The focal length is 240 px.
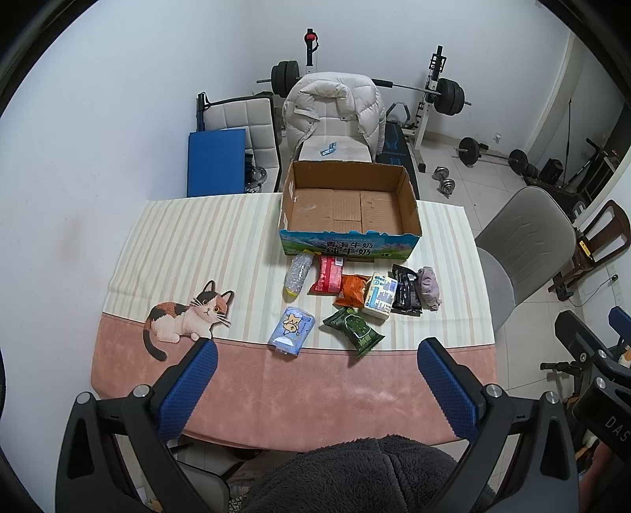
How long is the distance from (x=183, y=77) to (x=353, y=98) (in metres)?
0.840

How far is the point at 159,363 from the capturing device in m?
0.461

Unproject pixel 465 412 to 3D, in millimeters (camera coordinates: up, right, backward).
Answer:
(-53, 54, -64)

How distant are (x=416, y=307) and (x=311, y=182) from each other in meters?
0.425

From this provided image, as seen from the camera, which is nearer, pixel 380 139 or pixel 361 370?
pixel 361 370

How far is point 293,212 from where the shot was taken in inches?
25.10

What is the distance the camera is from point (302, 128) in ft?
3.948

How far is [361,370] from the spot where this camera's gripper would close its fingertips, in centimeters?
38.6

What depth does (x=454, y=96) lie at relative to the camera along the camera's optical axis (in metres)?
1.140

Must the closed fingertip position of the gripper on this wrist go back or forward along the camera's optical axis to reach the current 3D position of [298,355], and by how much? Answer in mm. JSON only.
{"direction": "forward", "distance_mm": 347}

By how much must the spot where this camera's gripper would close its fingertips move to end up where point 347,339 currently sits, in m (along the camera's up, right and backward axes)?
(-0.120, 0.065, -0.360)

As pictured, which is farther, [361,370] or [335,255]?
[335,255]

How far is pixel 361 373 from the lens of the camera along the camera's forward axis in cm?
45.7

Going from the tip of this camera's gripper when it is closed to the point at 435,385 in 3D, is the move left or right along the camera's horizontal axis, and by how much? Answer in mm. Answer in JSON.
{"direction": "right", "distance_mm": 54}

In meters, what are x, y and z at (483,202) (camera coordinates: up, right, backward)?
(0.497, 1.317, -1.545)

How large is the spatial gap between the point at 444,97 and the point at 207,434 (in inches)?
80.22

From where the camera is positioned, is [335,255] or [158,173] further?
[158,173]

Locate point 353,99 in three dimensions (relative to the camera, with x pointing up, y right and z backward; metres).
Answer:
(0.864, 0.197, -1.050)

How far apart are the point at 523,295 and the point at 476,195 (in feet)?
3.816

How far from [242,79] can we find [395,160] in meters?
1.179

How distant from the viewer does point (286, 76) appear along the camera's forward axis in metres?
1.210

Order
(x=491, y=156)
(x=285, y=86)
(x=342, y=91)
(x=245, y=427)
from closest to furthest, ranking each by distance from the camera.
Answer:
1. (x=245, y=427)
2. (x=342, y=91)
3. (x=285, y=86)
4. (x=491, y=156)

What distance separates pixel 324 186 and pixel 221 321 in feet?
1.460

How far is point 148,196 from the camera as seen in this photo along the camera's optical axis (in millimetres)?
702

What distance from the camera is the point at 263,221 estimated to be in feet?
2.090

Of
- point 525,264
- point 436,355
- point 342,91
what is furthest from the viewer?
point 342,91

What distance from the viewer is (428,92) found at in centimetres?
125.2
